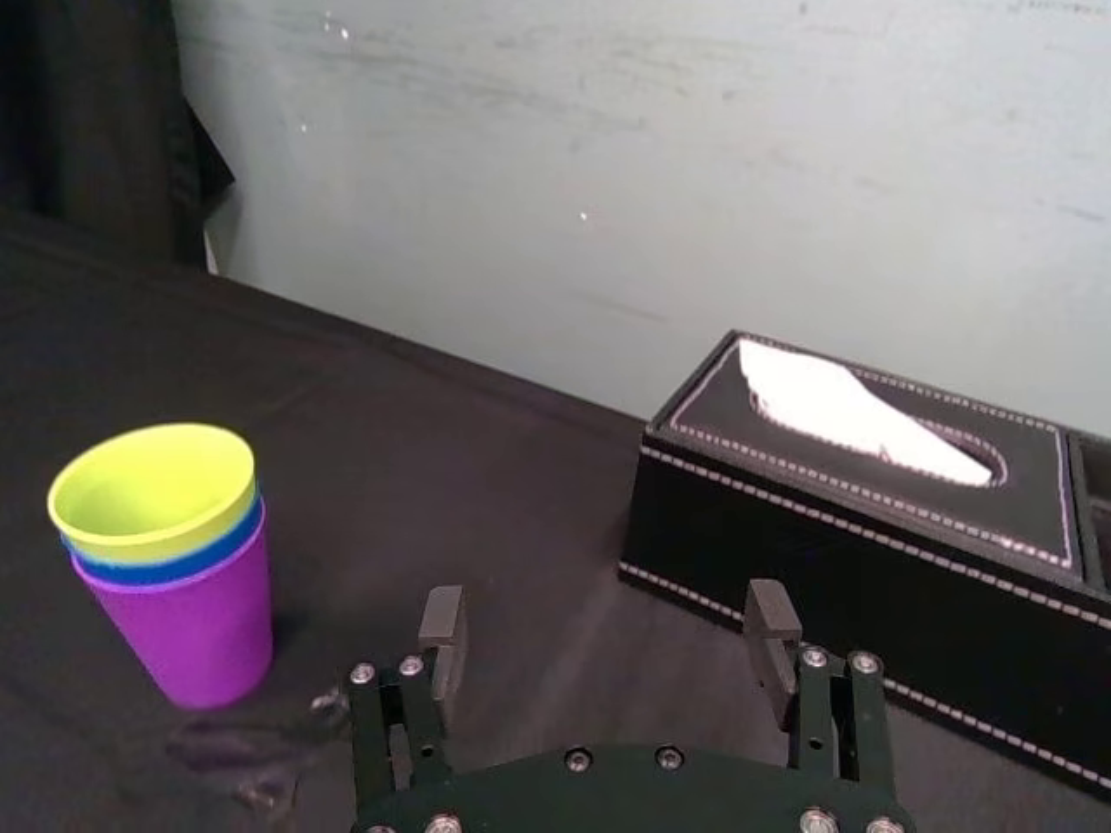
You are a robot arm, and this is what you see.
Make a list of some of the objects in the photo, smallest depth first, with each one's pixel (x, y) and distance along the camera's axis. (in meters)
1. blue plastic cup: [191, 563]; 0.228 m
2. purple plastic cup: [205, 637]; 0.248 m
3. black leather tissue box: [986, 609]; 0.259 m
4. yellow plastic cup: [150, 495]; 0.263 m
5. white tissue: [804, 394]; 0.317 m
6. black curtain: [99, 136]; 0.794 m

